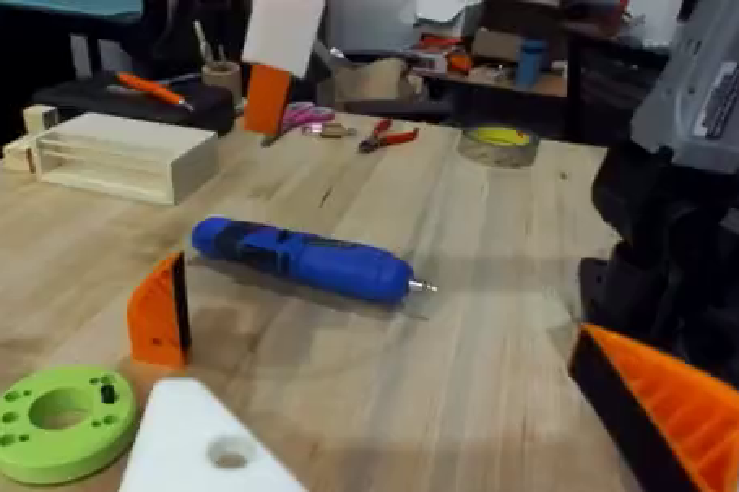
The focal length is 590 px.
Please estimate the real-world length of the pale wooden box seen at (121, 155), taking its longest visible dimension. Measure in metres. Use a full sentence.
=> End to end, the pale wooden box seen at (121, 155) spans about 0.216 metres.
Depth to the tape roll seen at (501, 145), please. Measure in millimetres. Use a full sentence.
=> The camera is separated from the tape roll seen at (501, 145) by 791 millimetres.
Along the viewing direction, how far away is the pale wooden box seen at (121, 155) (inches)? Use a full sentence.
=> The camera is separated from the pale wooden box seen at (121, 155) by 25.9 inches.
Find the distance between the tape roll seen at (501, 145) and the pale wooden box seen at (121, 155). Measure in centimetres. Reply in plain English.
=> Straight-line distance, the tape roll seen at (501, 145) to the pale wooden box seen at (121, 155): 48.8 centimetres.
